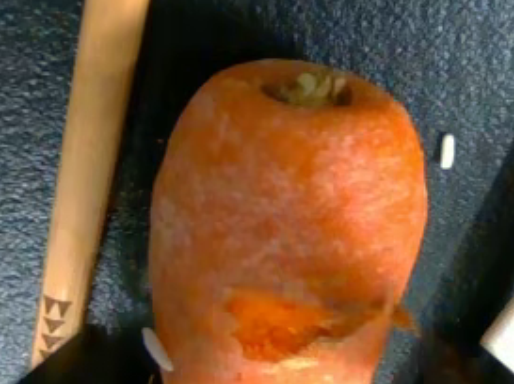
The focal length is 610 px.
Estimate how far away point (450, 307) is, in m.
0.11
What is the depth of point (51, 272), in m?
0.10
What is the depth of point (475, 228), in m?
0.10
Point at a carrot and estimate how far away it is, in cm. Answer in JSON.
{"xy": [292, 194], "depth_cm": 6.4}
